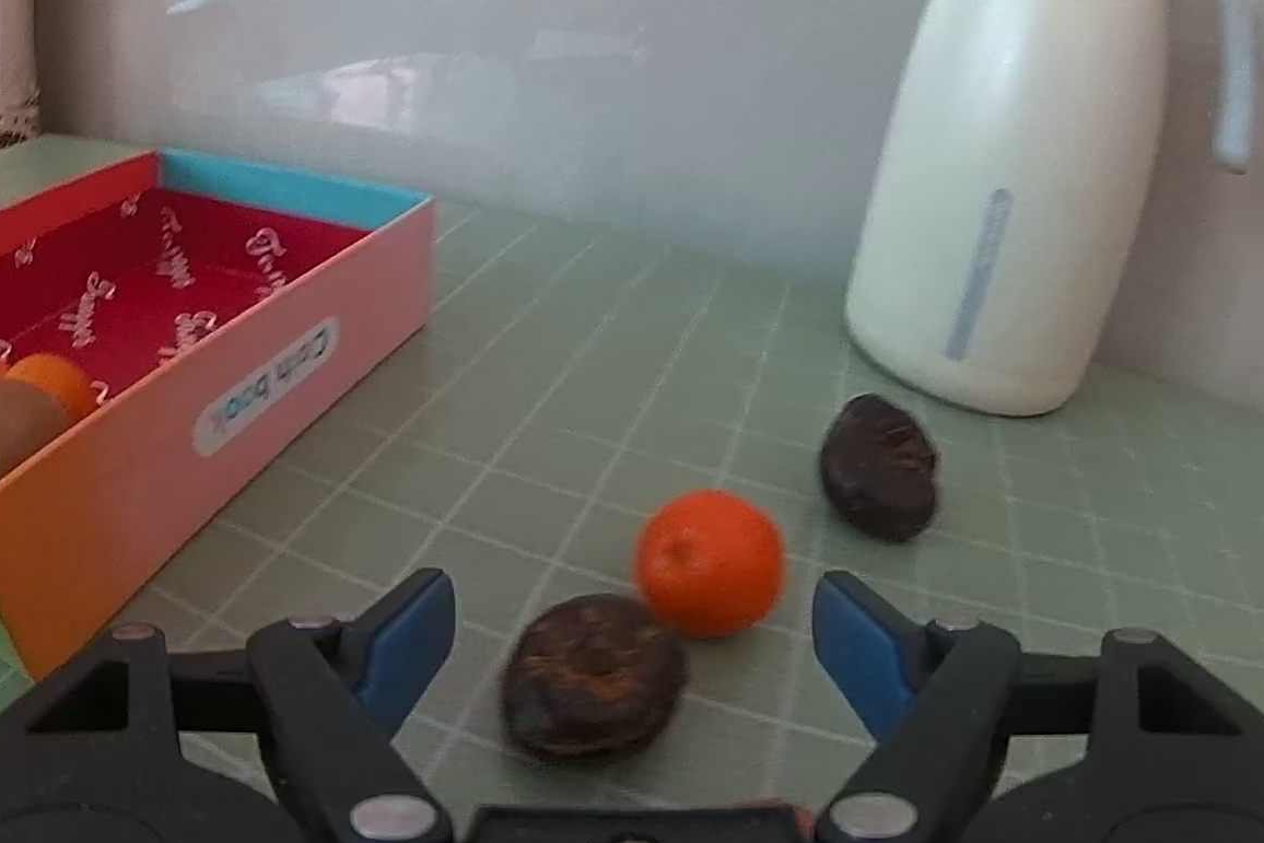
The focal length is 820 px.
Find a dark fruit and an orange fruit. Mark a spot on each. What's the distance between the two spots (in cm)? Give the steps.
Dark fruit: at (876, 456), depth ≈ 26.5 cm
Orange fruit: at (706, 549), depth ≈ 20.5 cm
Gap in the image plane ≈ 6.5 cm
Depth gap = 26.5 - 20.5 = 6.0 cm
Straight-line distance = √(gap in the image plane² + depth gap²) = √(6.5² + 6.0²) = 8.8 cm
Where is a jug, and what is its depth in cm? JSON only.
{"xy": [1022, 140], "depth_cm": 30.1}
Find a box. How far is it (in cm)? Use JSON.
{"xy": [220, 297], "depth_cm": 34.4}
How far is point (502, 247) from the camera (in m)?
0.446
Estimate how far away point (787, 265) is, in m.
0.489
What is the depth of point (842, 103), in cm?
43.9
